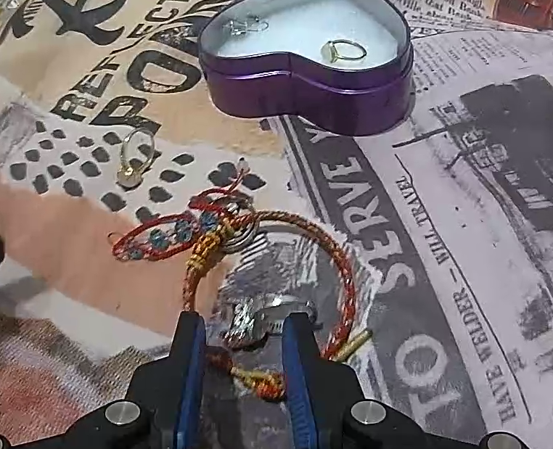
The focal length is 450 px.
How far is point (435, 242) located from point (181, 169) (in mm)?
108

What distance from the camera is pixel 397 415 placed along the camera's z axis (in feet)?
0.260

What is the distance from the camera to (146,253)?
0.163m

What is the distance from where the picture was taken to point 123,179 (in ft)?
0.613

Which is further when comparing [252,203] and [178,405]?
[252,203]

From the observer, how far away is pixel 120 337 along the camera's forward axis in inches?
5.63

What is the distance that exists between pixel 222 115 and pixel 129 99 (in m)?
0.056

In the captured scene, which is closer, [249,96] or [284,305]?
[284,305]

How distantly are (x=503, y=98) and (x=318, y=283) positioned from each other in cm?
13.4

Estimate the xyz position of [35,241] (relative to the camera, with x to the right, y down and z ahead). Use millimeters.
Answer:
(-94, 7, 158)

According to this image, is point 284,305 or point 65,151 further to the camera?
point 65,151

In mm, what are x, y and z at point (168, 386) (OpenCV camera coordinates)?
(-22, 34, 87)

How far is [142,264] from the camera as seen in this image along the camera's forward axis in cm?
16.0

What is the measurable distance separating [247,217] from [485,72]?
148 mm

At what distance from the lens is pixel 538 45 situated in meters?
0.226

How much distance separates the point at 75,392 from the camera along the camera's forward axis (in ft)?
0.425

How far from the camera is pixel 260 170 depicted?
184 millimetres

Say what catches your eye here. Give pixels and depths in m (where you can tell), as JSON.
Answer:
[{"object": "gold ring", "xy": [130, 161]}, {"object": "purple heart-shaped tin", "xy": [310, 87], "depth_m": 0.186}, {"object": "silver charm", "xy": [259, 315], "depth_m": 0.144}]
